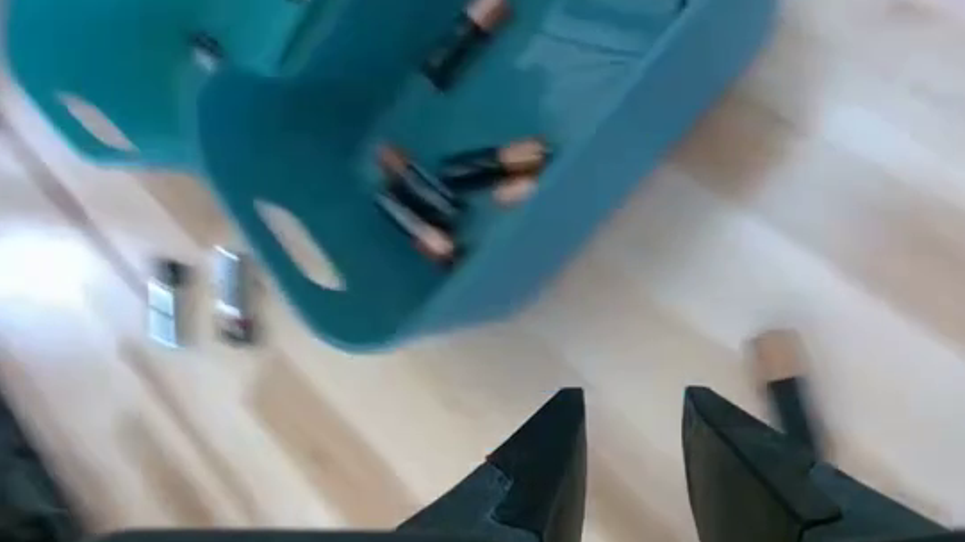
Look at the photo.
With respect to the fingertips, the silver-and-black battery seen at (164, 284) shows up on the left side of the frame.
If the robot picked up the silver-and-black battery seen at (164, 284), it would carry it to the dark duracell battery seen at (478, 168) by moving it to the right in the frame.
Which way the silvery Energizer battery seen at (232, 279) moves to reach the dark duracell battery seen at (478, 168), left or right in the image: right.
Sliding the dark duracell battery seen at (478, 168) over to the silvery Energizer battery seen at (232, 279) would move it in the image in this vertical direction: down.
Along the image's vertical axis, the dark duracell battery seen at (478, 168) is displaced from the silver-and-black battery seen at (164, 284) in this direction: up.
